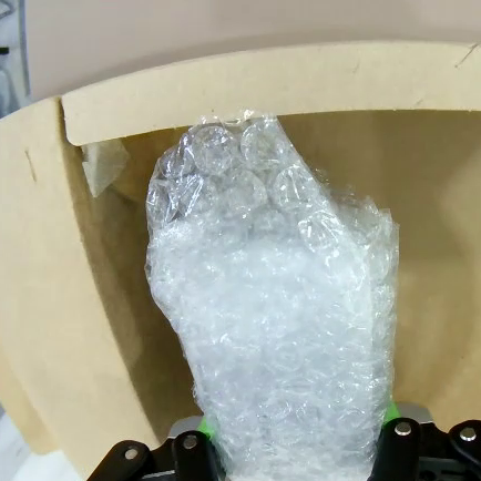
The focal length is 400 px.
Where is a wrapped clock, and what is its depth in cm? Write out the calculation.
Pixel: (274, 321)
Endpoints: (164, 315), (396, 319)
Apparent size = √((396 - 164)² + (319 - 315)²) = 232 px
True size ≈ 5.8 cm
Distance from the camera = focal length · true size / apparent size = 400 · 5.8 / 232 = 10.0 cm
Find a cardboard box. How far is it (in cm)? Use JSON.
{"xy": [472, 222], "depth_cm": 17.1}
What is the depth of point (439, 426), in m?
0.23
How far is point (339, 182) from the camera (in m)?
0.17
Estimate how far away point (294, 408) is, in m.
0.10
